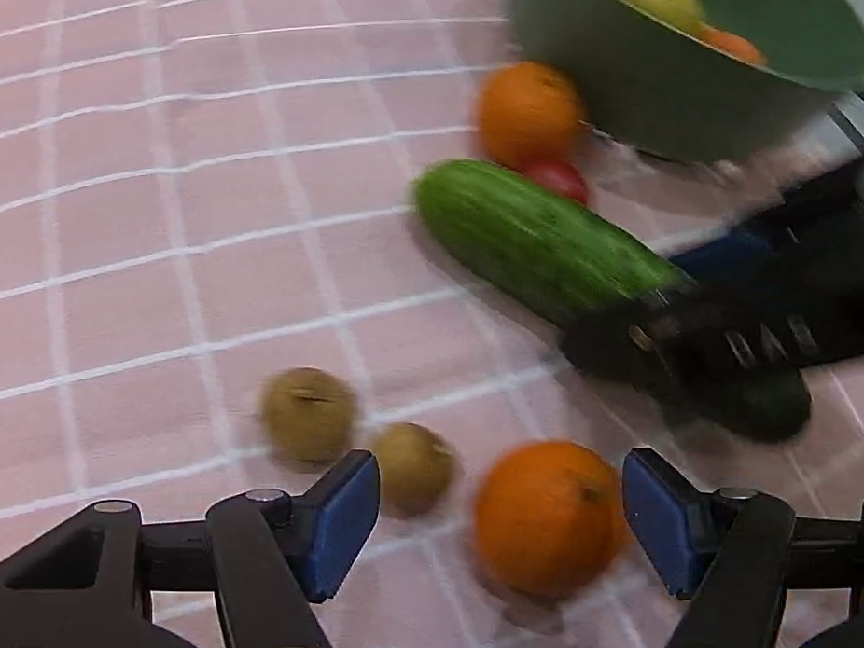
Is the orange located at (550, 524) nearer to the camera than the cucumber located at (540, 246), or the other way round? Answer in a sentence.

In the comparison between the cucumber located at (540, 246) and the orange located at (550, 524), the closer to the camera is the orange.

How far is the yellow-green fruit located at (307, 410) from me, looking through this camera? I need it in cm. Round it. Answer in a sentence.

In this image, the depth of the yellow-green fruit located at (307, 410) is roughly 18 centimetres.

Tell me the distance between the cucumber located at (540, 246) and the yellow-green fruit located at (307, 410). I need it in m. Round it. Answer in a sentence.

The distance separating the cucumber located at (540, 246) and the yellow-green fruit located at (307, 410) is roughly 0.09 metres.

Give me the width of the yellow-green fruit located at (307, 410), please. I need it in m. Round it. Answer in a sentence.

The width of the yellow-green fruit located at (307, 410) is 0.03 metres.

